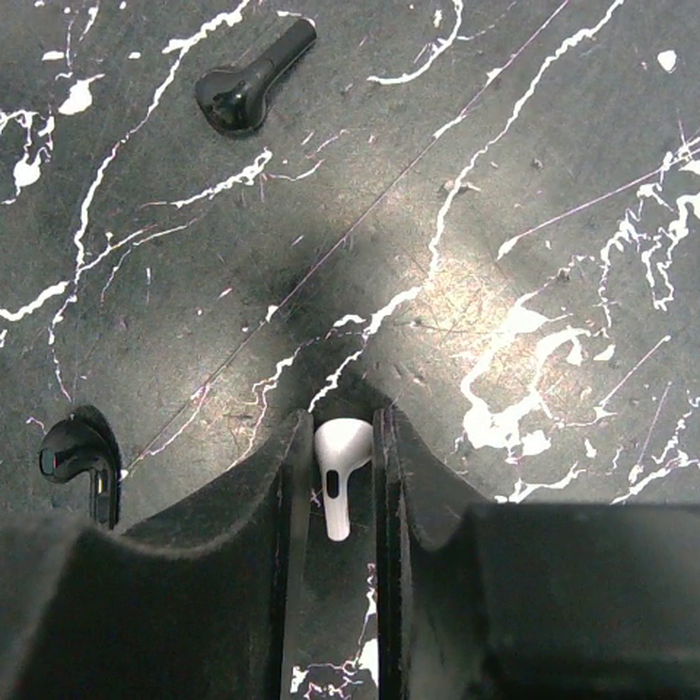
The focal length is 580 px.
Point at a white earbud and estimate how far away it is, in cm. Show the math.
Position in the image: (343, 438)
Edges: (344, 419), (344, 538)
Size in the image = 538 − 419 = 119 px
Actual size ≈ 3.3 cm
Depth = focal length × actual size ÷ size in the image = 580 × 3.3 ÷ 119 = 16.1 cm
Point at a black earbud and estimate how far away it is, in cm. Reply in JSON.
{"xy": [231, 94], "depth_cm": 12.9}
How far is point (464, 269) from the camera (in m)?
0.149
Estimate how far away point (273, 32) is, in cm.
13.8
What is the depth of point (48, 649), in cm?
2.8
